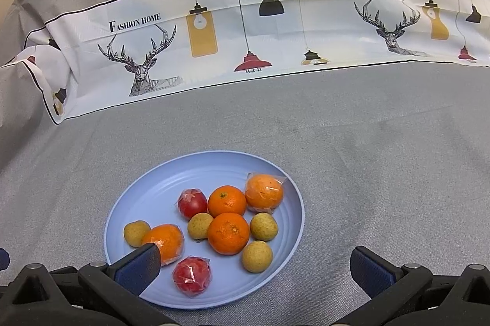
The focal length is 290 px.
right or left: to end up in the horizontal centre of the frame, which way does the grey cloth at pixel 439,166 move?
left
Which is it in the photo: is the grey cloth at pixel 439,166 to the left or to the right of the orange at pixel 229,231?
right
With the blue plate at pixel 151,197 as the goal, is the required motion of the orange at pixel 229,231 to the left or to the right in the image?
left
